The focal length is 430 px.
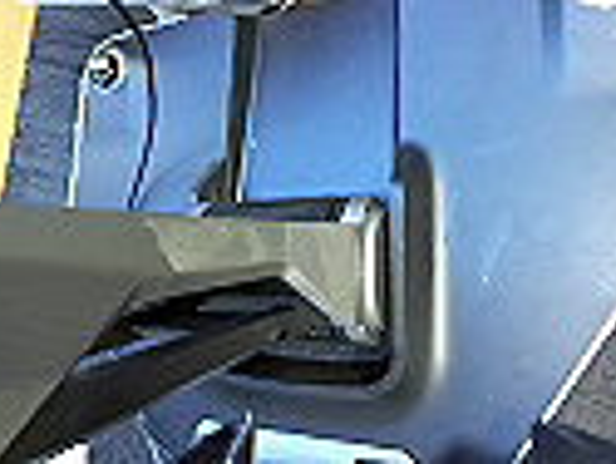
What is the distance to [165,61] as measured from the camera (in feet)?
1.79

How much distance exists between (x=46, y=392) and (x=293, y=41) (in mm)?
490

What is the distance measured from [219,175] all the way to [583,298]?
38.2cm

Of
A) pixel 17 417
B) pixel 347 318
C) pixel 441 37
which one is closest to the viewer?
pixel 17 417

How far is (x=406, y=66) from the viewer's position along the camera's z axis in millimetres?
429

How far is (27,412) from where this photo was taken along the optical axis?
0.12 metres

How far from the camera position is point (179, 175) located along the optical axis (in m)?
0.52

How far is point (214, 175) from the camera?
500 mm

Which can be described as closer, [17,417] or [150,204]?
[17,417]

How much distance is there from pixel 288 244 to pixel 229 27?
14.68 inches

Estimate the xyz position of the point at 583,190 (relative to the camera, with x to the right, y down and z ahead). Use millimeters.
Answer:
(235, -36, 356)

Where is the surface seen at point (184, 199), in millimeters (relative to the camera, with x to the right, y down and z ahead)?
(-144, -37, 510)

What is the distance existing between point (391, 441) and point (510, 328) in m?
0.15

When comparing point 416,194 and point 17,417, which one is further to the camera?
point 416,194

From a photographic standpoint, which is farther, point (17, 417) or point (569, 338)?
point (569, 338)

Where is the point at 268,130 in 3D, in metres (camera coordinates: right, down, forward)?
(-0.046, -0.119, 0.511)

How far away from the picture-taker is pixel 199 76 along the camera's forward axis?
52.4 centimetres

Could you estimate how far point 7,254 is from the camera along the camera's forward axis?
4.53 inches

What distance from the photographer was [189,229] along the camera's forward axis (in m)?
0.18

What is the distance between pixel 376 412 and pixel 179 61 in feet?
1.51

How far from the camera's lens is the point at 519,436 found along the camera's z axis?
1.142 ft

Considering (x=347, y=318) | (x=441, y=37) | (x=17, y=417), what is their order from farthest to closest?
1. (x=441, y=37)
2. (x=347, y=318)
3. (x=17, y=417)

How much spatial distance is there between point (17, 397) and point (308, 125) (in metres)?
0.42
